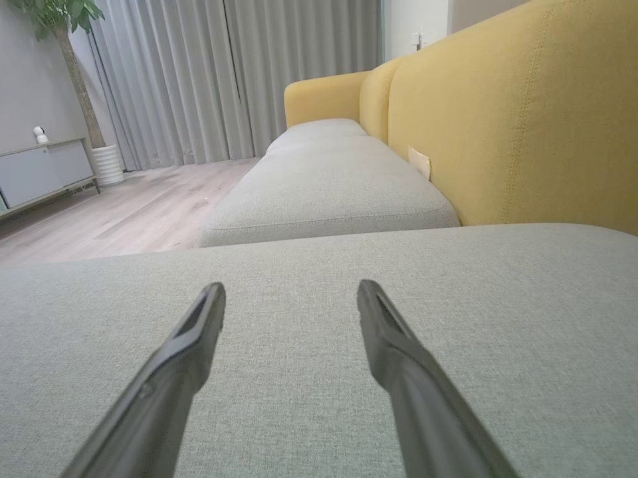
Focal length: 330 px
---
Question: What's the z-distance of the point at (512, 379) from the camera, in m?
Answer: 0.22 metres from the camera.

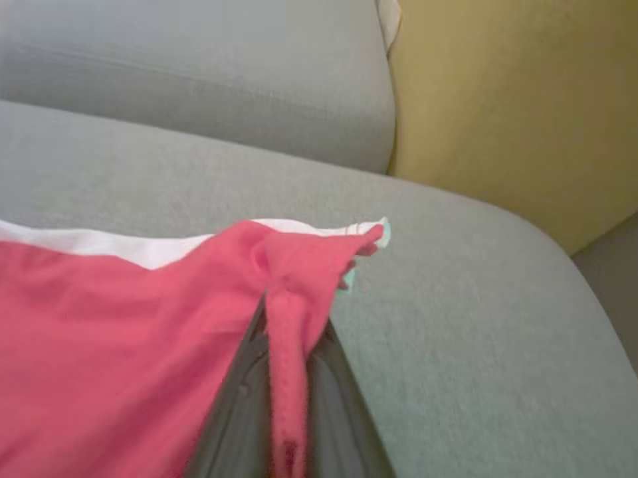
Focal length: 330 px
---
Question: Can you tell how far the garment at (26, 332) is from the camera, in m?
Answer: It's about 0.12 metres away.

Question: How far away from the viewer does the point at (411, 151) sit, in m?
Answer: Estimated at 0.48 metres.

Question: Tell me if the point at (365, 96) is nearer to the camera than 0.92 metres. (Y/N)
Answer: Y.

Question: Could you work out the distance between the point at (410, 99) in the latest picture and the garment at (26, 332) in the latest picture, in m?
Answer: About 0.51 metres, straight-line.

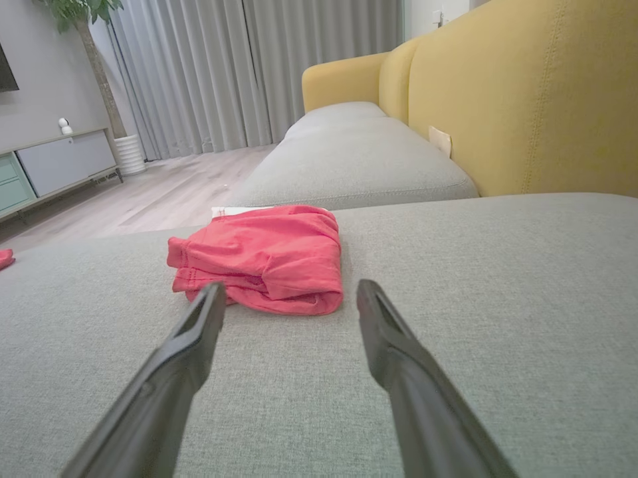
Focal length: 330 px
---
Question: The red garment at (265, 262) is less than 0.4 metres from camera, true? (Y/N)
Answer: Y.

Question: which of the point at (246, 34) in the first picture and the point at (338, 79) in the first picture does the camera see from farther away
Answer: the point at (246, 34) in the first picture

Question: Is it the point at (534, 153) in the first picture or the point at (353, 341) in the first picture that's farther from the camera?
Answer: the point at (534, 153) in the first picture

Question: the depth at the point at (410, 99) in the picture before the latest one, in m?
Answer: Somewhere near 0.50 metres.

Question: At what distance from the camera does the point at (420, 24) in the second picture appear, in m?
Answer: The camera is 0.53 metres from the point at (420, 24) in the second picture.

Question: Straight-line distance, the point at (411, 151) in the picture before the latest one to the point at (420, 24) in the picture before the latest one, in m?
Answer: My estimate is 0.21 metres.

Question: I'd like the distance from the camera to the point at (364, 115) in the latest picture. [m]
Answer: Close to 1.79 metres.

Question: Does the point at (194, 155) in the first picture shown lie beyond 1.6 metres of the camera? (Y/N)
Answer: Y.

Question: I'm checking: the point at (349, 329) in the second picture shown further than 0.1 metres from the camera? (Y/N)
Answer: Y.

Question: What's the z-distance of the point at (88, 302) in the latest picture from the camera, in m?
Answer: It's about 0.32 metres away.

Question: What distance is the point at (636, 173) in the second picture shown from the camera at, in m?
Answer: Around 0.41 metres.

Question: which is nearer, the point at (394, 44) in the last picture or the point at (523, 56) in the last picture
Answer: The nearer one is the point at (523, 56) in the last picture.

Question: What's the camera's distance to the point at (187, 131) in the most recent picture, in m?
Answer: About 3.87 metres from the camera.

